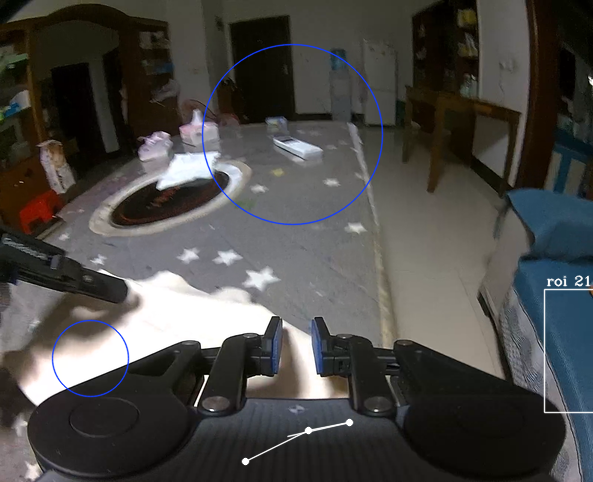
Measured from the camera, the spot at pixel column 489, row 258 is 126.0cm away.
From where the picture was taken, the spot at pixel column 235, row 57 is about 372.1cm away.
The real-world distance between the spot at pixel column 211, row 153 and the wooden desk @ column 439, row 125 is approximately 170.6cm.
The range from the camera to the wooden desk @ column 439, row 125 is 159.1cm.
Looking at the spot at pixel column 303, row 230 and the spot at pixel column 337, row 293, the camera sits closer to the spot at pixel column 337, row 293.
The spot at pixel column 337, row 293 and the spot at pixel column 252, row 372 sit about 14.9cm from each other.
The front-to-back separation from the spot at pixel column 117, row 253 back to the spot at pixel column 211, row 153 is 28.9cm.
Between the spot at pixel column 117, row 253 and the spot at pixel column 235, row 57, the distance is 488.0cm.
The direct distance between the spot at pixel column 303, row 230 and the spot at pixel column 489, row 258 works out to 142.6cm.
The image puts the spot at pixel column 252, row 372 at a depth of 9.1cm.
